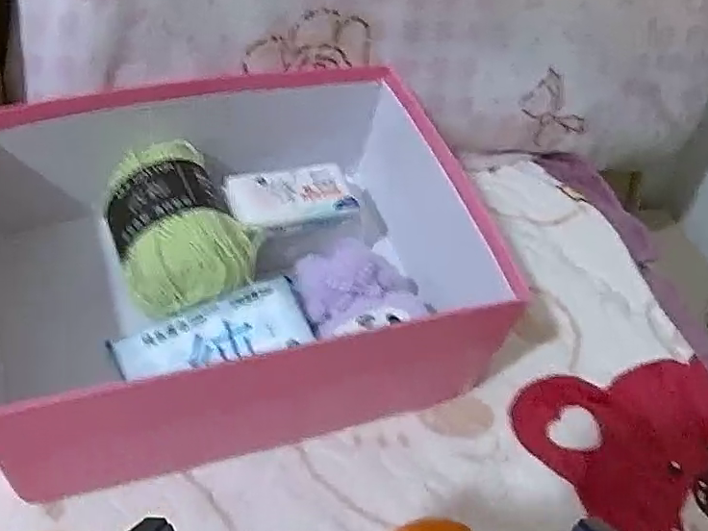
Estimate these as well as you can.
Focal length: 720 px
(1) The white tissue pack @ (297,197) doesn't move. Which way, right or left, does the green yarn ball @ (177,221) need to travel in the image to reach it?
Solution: right
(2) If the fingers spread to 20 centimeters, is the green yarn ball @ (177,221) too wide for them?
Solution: no
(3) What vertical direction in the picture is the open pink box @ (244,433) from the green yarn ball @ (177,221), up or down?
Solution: down
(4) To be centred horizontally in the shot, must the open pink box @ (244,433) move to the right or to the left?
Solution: right
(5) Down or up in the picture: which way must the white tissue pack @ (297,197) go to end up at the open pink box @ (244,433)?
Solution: down
